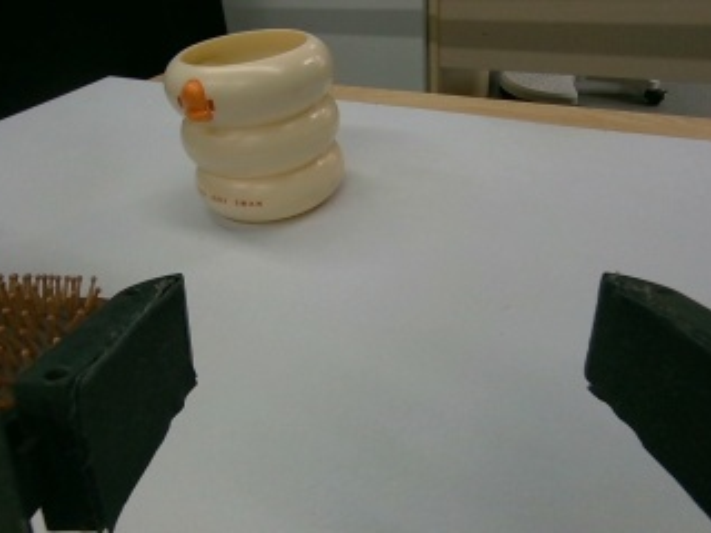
The real width of the ringed cup is roughly 97 mm.
